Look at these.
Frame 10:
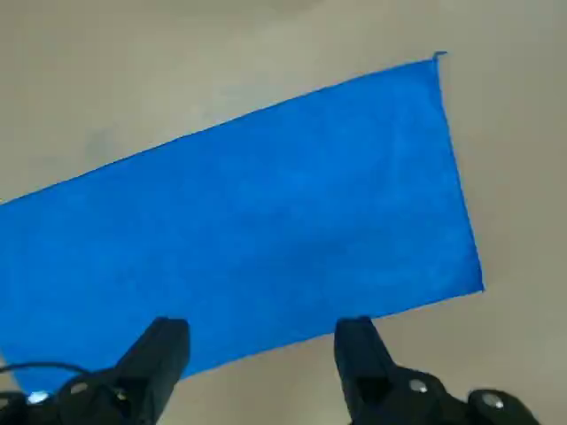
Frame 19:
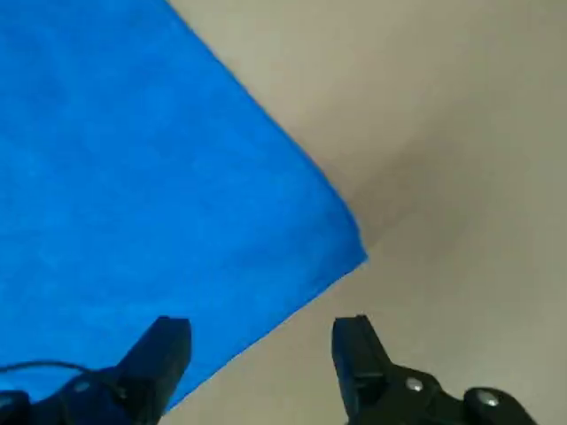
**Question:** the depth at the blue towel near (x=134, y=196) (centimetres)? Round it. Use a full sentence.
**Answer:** The blue towel near (x=134, y=196) lies at roughly 27cm from the camera.

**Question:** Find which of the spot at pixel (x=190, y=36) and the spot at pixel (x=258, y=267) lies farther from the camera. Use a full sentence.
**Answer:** Between the spot at pixel (x=258, y=267) and the spot at pixel (x=190, y=36), the one that lies farther from the camera is the spot at pixel (x=258, y=267).

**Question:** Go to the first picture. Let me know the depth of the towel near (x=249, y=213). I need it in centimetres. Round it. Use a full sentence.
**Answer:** The camera is separated from the towel near (x=249, y=213) by 49cm.

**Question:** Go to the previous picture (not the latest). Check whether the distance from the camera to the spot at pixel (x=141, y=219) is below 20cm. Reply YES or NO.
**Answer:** NO.

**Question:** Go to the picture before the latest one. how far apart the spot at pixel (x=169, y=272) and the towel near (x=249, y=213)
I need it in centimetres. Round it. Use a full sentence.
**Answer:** The spot at pixel (x=169, y=272) and the towel near (x=249, y=213) sit about 15cm from each other.

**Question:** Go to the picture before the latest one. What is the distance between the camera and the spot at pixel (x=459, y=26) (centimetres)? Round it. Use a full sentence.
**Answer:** From the lens, the spot at pixel (x=459, y=26) is about 44cm away.

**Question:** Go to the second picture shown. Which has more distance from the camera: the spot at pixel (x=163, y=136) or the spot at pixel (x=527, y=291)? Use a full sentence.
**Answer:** Between the spot at pixel (x=527, y=291) and the spot at pixel (x=163, y=136), the object deeper in the scene is the spot at pixel (x=527, y=291).

